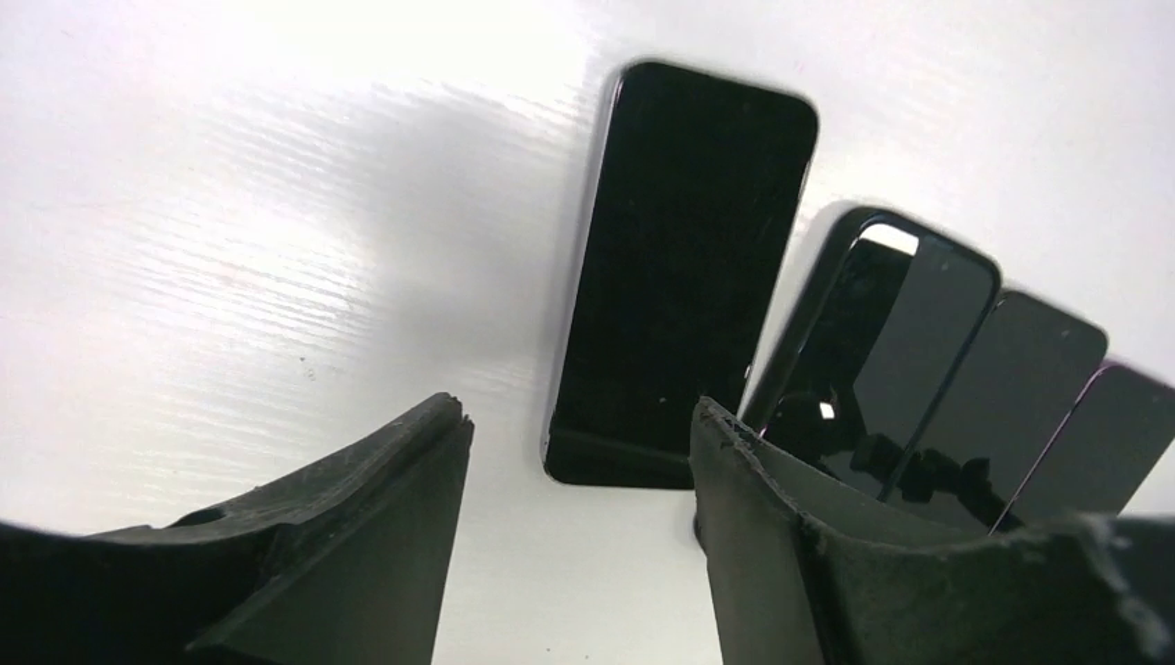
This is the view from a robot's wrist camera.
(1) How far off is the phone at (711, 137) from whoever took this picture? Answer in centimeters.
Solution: 19
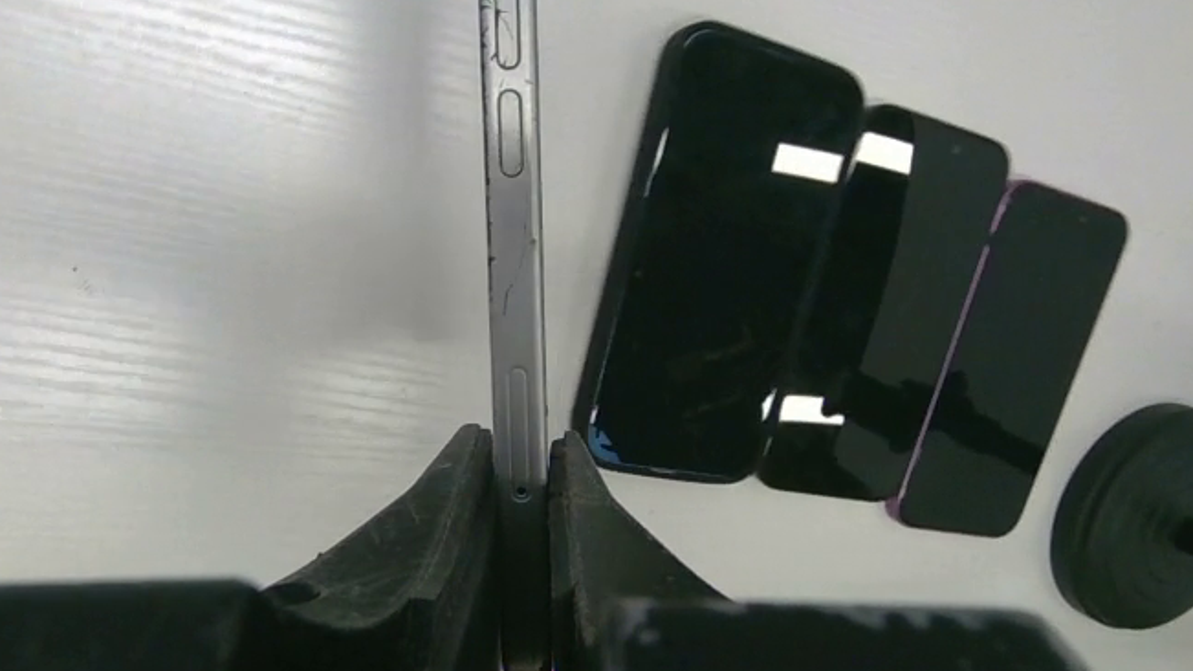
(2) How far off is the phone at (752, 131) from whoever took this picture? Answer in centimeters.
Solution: 27
